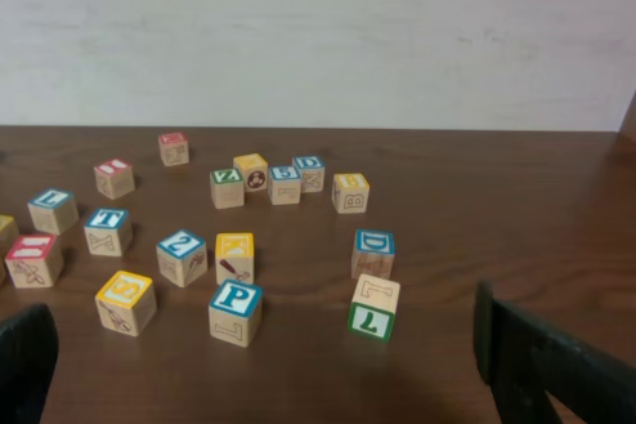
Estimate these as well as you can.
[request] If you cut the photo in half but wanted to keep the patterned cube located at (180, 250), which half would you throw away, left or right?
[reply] right
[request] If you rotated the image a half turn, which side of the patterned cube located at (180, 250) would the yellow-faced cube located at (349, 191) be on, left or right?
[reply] left
